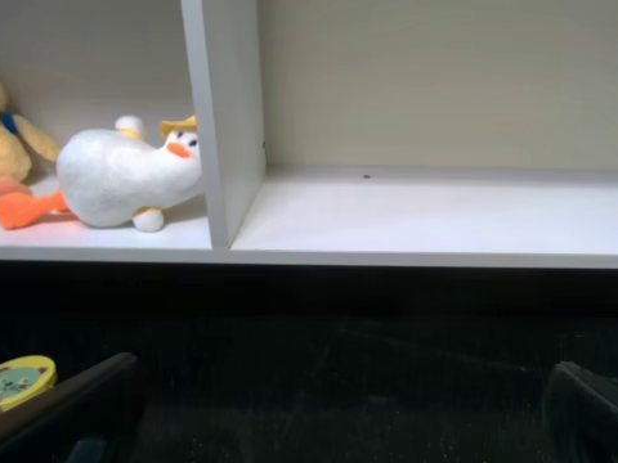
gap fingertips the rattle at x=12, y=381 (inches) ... 12
